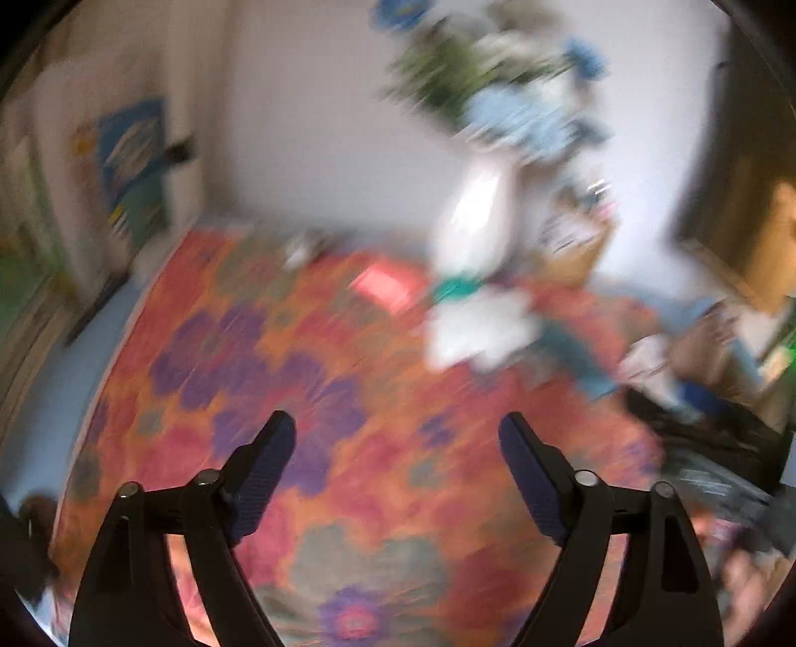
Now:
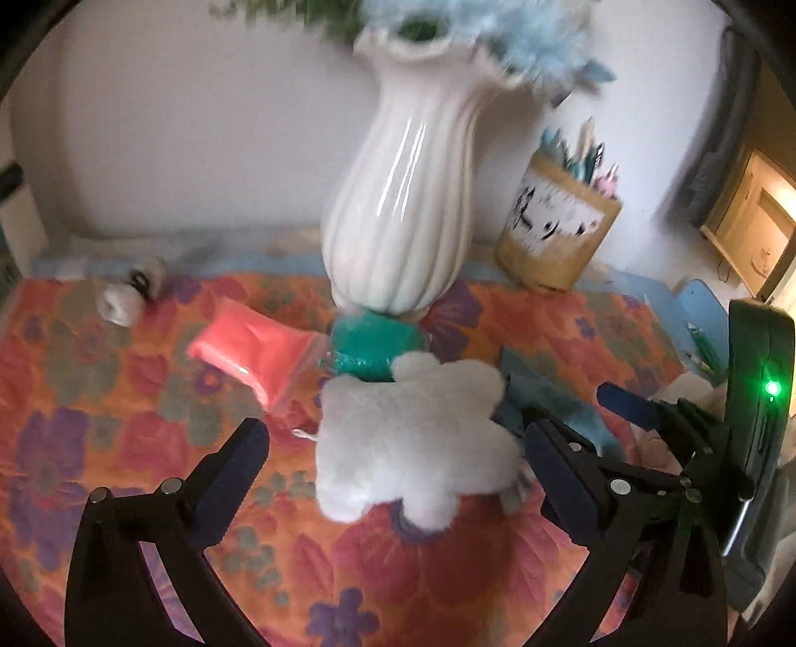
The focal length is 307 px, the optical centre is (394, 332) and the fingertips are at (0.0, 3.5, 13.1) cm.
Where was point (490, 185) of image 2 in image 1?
[528, 209]
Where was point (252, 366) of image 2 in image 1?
[386, 296]
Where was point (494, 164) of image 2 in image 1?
[530, 198]
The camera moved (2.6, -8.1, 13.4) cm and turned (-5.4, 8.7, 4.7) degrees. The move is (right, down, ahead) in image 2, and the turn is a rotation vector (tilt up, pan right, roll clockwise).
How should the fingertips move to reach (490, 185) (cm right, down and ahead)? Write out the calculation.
Same point in image 1: (528, 209)
Lens distortion: too large to triangulate
Estimated depth ≈ 26.8 cm
Right of the camera ≈ 9.4 cm
Down from the camera ≈ -14.5 cm
Offset = (right, down, depth) − fingertips = (9.4, -14.5, 26.8) − (0.0, 3.5, 13.1) = (9.4, -18.0, 13.7) cm
Between the fingers? no
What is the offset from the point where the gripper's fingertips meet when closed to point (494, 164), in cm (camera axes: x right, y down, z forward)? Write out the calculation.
Same point in image 1: (530, 198)
Lens distortion: too large to triangulate
Estimated depth ≈ 25.0 cm
Right of the camera ≈ 9.5 cm
Down from the camera ≈ -16.0 cm
Offset = (right, down, depth) − fingertips = (9.5, -16.0, 25.0) − (0.0, 3.5, 13.1) = (9.5, -19.5, 11.9) cm
Between the fingers? no
